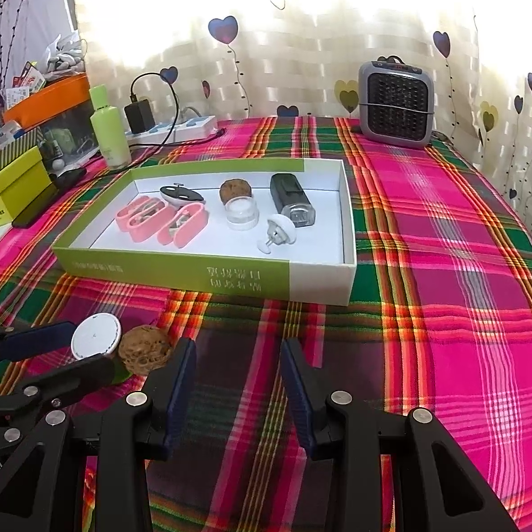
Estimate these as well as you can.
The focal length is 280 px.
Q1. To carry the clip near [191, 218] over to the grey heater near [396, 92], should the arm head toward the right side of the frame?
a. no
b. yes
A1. b

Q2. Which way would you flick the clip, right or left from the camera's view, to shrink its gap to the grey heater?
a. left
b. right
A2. b

